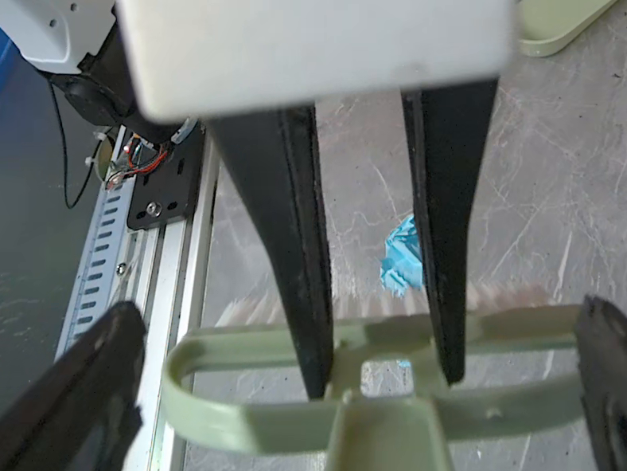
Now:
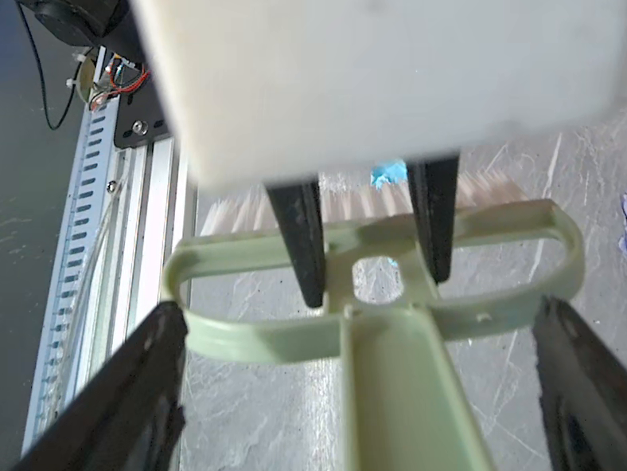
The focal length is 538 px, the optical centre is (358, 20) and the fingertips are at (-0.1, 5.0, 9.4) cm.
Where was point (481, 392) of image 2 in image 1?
out of view
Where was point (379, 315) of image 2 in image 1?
[379, 404]
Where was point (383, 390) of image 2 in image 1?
out of view
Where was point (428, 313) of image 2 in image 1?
[431, 403]
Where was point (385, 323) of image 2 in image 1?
[385, 413]
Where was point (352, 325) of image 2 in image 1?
[349, 411]
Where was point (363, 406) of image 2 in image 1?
out of view
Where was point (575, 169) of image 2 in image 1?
[586, 270]
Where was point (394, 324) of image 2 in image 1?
[394, 414]
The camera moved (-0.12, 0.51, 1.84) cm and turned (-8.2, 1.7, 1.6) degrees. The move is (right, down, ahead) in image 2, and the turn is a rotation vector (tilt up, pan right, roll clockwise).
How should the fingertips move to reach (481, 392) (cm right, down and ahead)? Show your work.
In image 1: out of view, so can't triangulate
Depth by eye ≈ 29.4 cm
Right of the camera ≈ 6.8 cm
Down from the camera ≈ 19.1 cm
From the fingertips = (right, down, depth) − fingertips = (6.8, 19.1, 29.4) − (-0.1, 5.0, 9.4) = (6.9, 14.1, 20.0) cm
Is that point where the fingertips would close? no
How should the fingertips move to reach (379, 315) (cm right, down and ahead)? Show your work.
In image 1: (379, 404)
Lens distortion: small, but non-square pixels can throw off triangulation
Depth by eye ≈ 10.8 cm
Right of the camera ≈ 0.4 cm
Down from the camera ≈ 5.6 cm
From the fingertips = (right, down, depth) − fingertips = (0.4, 5.6, 10.8) − (-0.1, 5.0, 9.4) = (0.5, 0.6, 1.4) cm
Is that point where the fingertips would close? maybe
